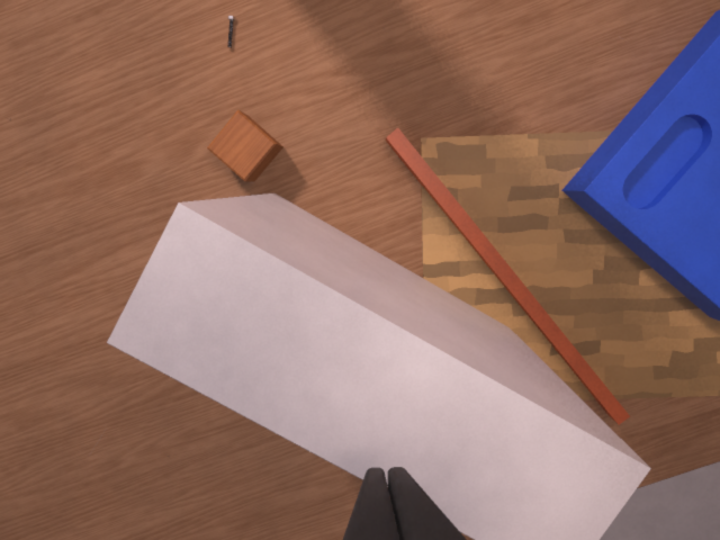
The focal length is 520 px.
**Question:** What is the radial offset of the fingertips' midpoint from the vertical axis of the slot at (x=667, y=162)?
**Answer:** 9 inches.

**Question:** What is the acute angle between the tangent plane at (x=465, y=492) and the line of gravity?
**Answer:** 90°.

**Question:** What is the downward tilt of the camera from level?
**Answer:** 81°.

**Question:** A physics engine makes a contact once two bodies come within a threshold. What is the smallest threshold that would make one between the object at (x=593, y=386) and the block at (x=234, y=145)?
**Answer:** 3 inches.

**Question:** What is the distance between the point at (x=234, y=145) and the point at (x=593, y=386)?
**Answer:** 12 inches.

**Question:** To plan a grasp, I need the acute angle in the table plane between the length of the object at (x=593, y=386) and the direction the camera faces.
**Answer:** 43°.

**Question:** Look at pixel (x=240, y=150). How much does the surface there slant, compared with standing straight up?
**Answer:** 90°.

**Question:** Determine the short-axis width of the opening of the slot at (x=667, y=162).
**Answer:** 1 inch.

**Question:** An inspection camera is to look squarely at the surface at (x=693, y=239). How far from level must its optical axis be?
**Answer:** 90°.

